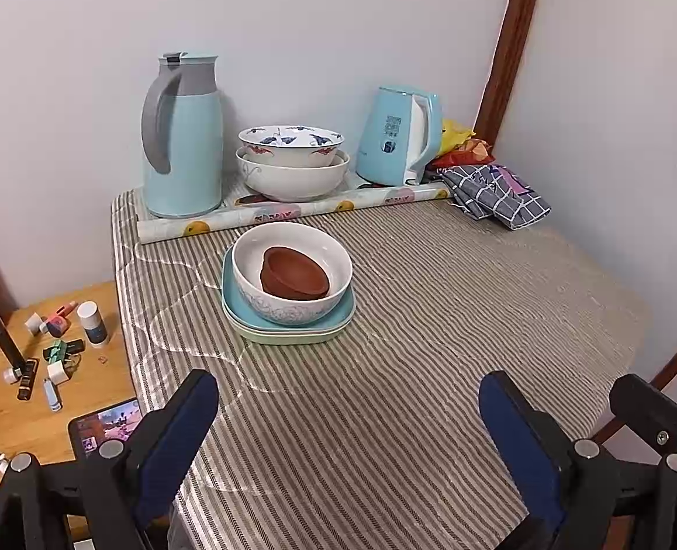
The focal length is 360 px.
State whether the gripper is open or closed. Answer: It is open.
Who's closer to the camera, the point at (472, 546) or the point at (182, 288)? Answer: point at (472, 546)
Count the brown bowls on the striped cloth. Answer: Just one.
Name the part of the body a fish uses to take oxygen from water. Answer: A fish uses its gills to take oxygen from water.
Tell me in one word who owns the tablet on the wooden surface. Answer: Unknown
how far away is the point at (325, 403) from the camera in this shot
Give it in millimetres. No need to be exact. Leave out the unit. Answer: 318
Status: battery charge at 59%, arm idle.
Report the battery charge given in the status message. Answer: The battery charge is 59%.
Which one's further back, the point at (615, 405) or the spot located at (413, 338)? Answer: spot located at (413, 338)
